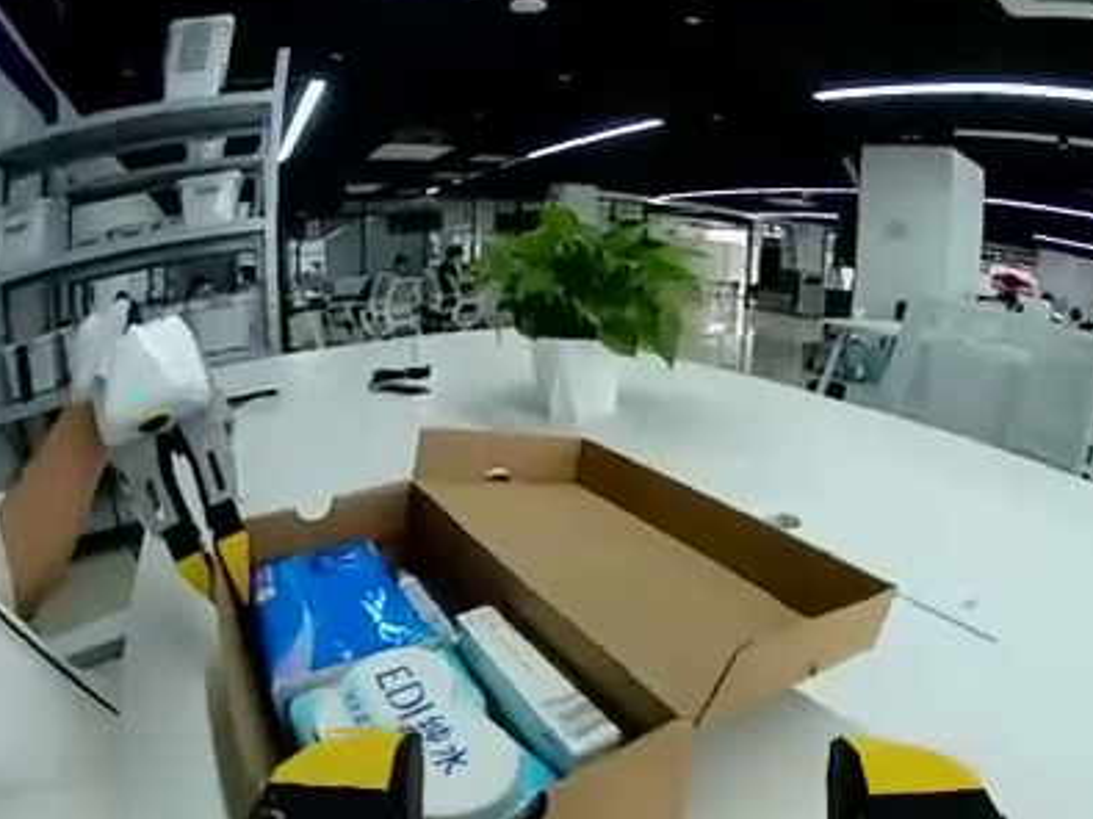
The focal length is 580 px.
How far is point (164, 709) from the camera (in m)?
0.276
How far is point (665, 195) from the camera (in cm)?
503.7
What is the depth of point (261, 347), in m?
2.067
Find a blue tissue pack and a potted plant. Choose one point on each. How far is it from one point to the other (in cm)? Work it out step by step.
Blue tissue pack: pixel (333, 607), depth ≈ 31.2 cm
Potted plant: pixel (599, 294), depth ≈ 82.0 cm
Offset across the image ≈ 37.6 cm
Depth offset = 82.0 - 31.2 = 50.8 cm
Total distance = √(offset across the image² + depth offset²) = √(37.6² + 50.8²) = 63.2 cm
